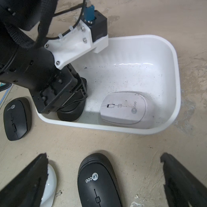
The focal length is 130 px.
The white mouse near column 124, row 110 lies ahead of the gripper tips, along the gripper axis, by 129 mm.
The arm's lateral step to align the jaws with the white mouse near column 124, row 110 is 34 mm to the right.
